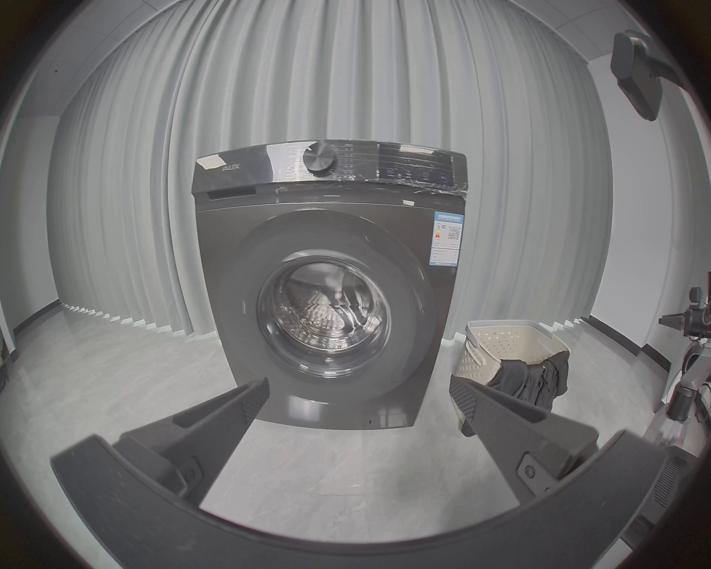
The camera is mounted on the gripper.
- pixel (483,265) observed depth: 98.0 centimetres
- pixel (442,433)/pixel (198,348) farther from lens: pixel (198,348)
- Euclidean distance pixel (202,201) to pixel (198,348): 100.0 centimetres
